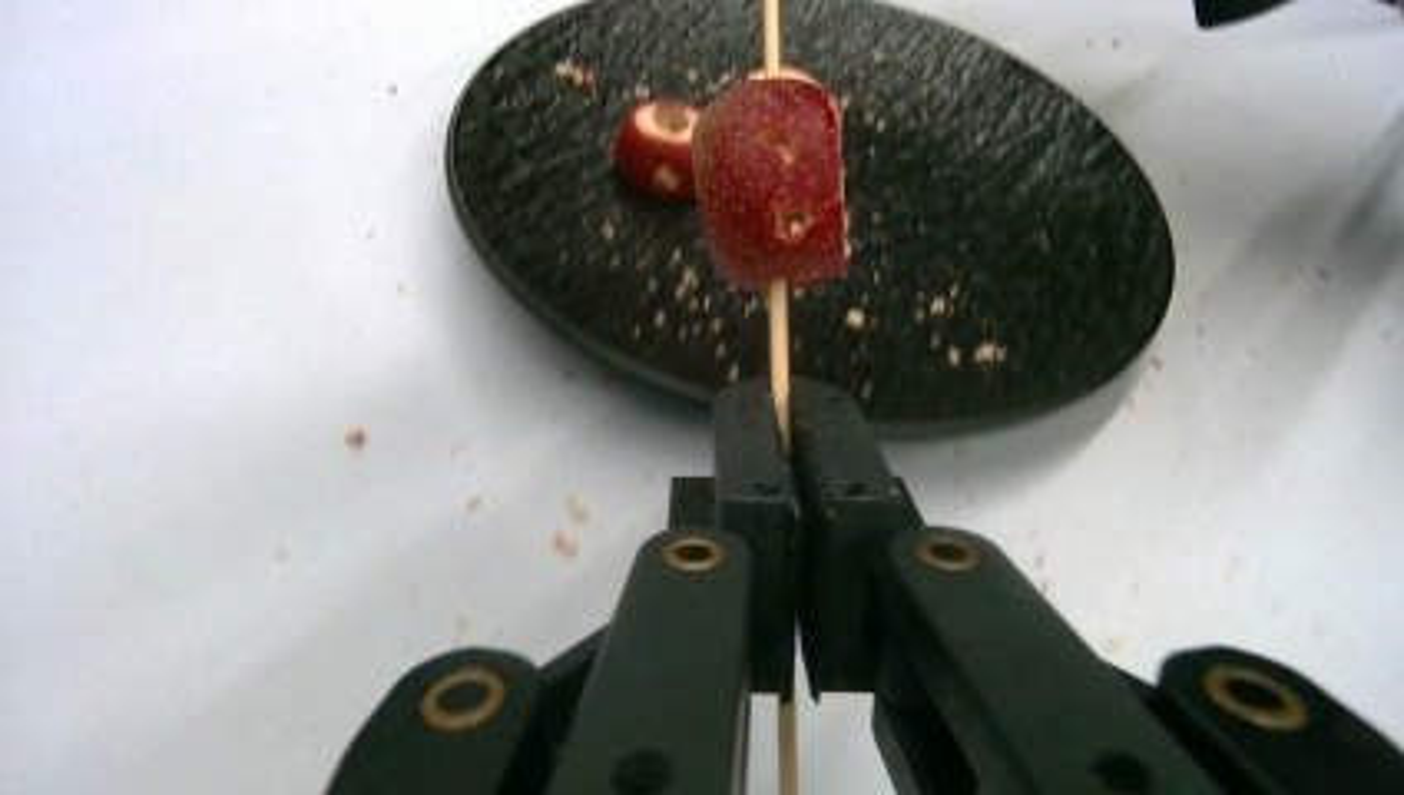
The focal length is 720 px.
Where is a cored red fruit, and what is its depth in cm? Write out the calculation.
Position in the image: (766, 147)
Edge pixels: (762, 79), (775, 278)
Size in pixels = sqrt((775 - 762)**2 + (278 - 79)**2) = 199 px
Physical size ~ 2.4 cm
Distance = focal length * physical size / size in pixels = 720 * 2.4 / 199 = 8.7 cm
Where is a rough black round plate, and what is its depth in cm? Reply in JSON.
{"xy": [991, 309], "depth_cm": 19.2}
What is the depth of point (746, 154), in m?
0.086
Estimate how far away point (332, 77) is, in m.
0.246
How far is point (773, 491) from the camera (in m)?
0.075
